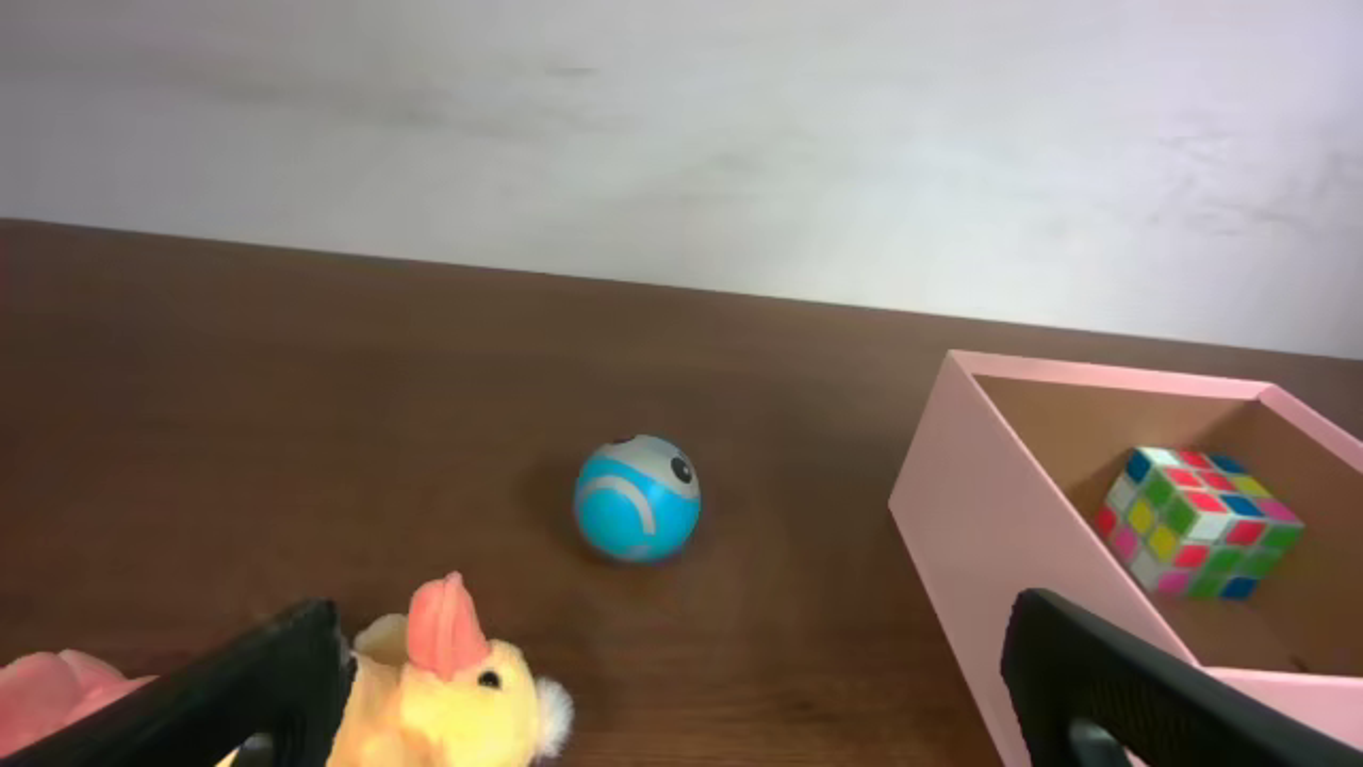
### How wide is the blue-striped ball where the fingers would close on it? Answer in m. Return JSON.
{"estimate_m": 0.055}

### How far from the camera would you say the blue-striped ball is? Answer in m. Return JSON.
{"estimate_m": 0.297}

### how far away is the multicoloured cube from the camera in this shot
Answer in m. Return JSON.
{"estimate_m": 0.337}

